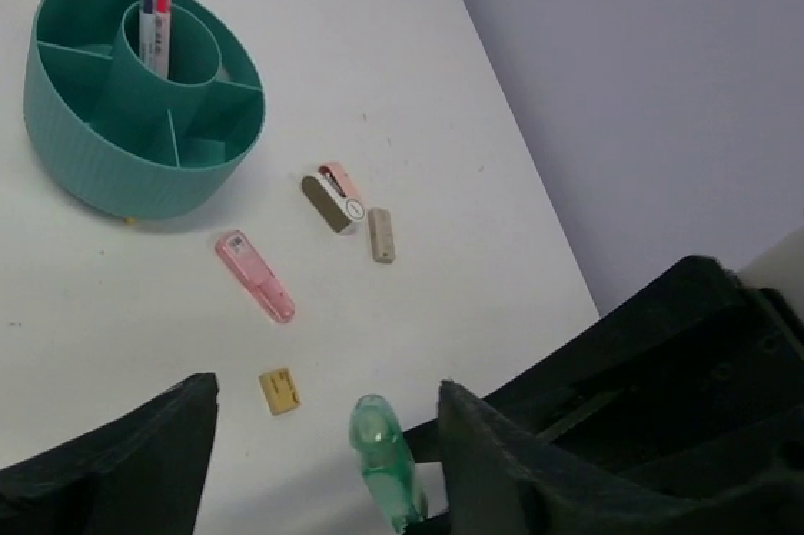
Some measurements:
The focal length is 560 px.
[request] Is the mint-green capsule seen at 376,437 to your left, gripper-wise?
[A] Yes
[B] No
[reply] B
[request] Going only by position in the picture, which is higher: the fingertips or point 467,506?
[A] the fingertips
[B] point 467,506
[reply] A
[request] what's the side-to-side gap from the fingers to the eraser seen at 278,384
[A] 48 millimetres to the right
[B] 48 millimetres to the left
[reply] B
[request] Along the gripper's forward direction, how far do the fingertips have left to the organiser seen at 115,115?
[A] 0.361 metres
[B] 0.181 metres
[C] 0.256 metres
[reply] C
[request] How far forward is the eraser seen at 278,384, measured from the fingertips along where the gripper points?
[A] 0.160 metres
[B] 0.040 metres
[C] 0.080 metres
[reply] A
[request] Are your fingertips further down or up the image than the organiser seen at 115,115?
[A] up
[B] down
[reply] B
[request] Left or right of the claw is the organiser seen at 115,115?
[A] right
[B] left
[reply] B
